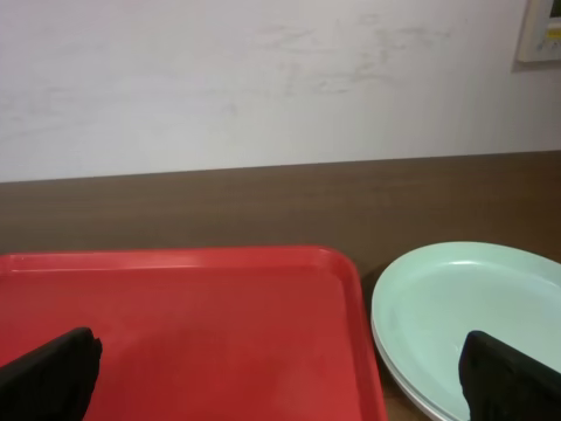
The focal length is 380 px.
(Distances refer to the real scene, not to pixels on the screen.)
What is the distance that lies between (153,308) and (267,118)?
34.2cm

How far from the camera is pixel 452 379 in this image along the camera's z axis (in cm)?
25.8

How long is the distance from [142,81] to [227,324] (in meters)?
0.402

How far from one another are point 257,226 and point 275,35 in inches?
10.52

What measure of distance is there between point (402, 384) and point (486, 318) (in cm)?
10.6

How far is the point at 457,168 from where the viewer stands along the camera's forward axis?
559mm

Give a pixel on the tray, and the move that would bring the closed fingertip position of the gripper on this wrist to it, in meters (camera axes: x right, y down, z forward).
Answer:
(140, 316), offset (-0.124, 0.060, 0.243)

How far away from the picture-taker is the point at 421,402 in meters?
0.233

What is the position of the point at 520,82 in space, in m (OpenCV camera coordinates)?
(0.347, -0.185, 0.545)

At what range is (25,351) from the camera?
1.023ft

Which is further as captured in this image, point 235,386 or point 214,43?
point 214,43

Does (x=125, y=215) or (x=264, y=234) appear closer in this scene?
(x=264, y=234)

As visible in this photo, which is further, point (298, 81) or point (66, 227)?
point (298, 81)

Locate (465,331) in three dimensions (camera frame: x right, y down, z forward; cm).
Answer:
(14.3, 9.4, 29.3)

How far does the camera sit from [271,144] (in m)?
0.601

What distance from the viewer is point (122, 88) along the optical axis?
22.03 inches

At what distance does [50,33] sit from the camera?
1.715 ft

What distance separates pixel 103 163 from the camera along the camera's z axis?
0.623 meters

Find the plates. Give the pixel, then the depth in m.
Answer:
(526, 322), 0.297 m

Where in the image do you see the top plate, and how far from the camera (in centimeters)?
(503, 316), 30.4 centimeters
